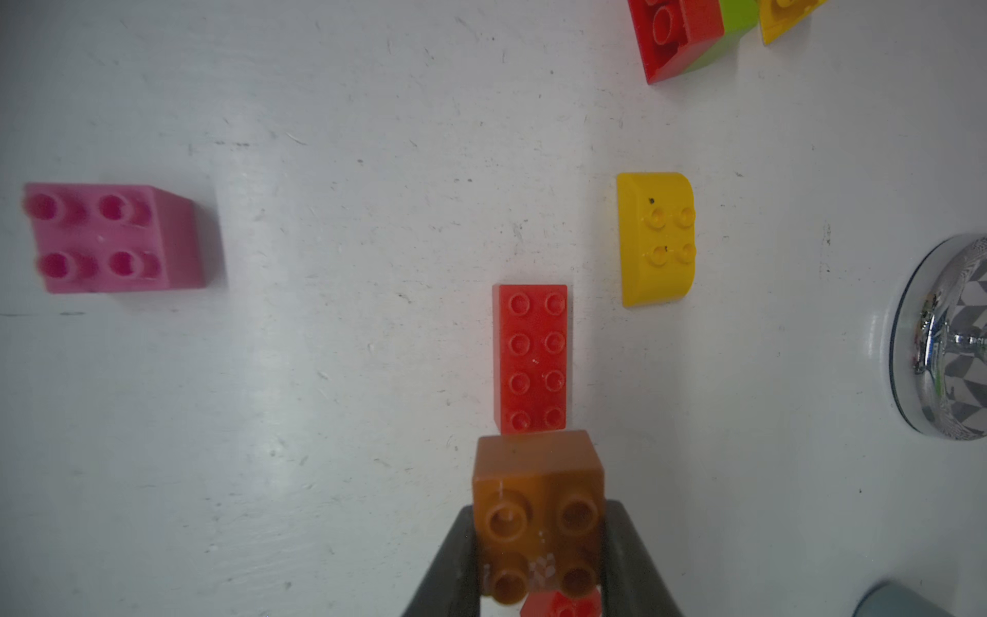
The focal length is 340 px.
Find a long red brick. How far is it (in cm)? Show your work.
Location: (532, 358)
Edge pixels: (498, 359), (567, 359)
Apparent size = 567 - 498 = 69 px
Actual size: about 3.0 cm
Distance = focal length * actual size / apparent size = 340 * 3.0 / 69 = 14.8 cm
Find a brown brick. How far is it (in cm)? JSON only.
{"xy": [536, 481], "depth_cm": 8.0}
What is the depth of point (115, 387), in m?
0.133
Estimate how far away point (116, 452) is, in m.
0.134
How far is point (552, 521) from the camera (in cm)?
8.1
